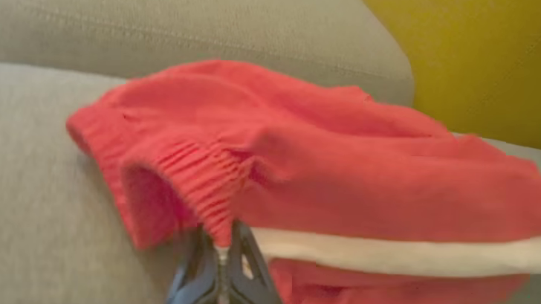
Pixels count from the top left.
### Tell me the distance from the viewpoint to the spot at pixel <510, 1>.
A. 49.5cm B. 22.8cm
A.

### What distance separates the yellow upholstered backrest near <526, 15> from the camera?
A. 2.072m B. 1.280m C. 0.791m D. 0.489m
D.

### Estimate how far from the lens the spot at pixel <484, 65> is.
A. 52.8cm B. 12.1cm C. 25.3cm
A.

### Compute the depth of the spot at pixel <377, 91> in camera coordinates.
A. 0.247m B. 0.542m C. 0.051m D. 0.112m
B.

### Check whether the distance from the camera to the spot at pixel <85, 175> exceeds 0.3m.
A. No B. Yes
A.

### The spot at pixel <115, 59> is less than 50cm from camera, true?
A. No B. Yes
B.

